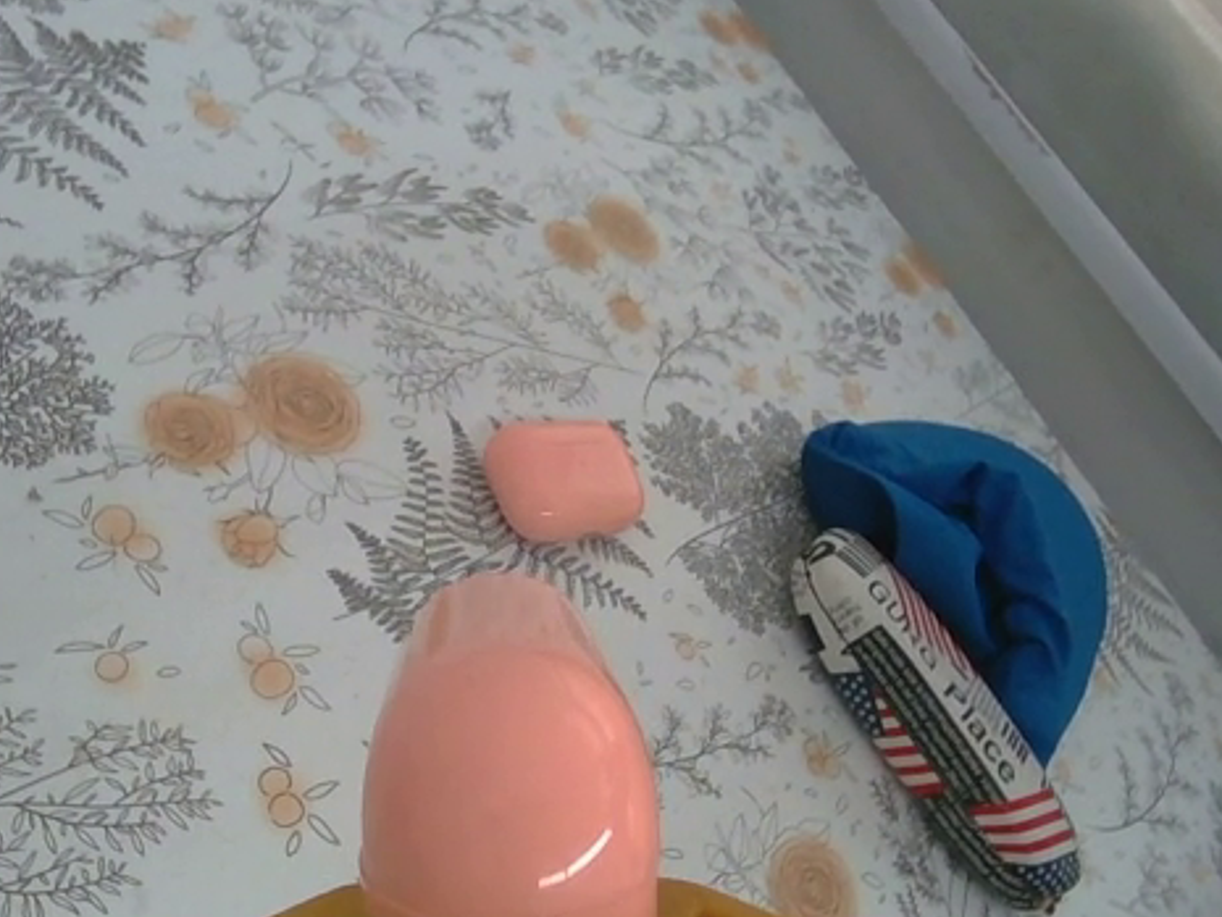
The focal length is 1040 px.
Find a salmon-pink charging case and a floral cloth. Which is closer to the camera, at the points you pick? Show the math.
Salmon-pink charging case: at (511, 807), depth ≈ 6.7 cm
Floral cloth: at (124, 269), depth ≈ 33.0 cm
Comparison: 6.7 < 33.0
Closer to the camera: salmon-pink charging case
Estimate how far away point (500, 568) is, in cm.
34.9
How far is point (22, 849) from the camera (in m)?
0.237
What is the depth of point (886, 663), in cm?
38.5
